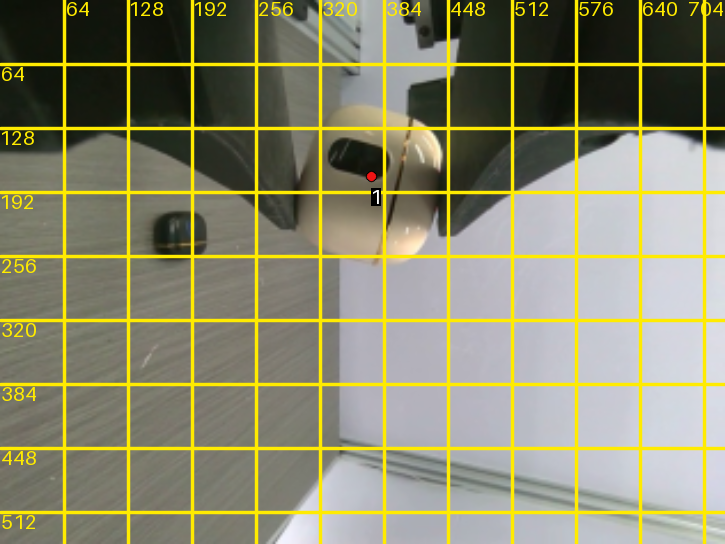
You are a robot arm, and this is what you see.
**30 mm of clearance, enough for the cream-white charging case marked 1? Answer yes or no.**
No.

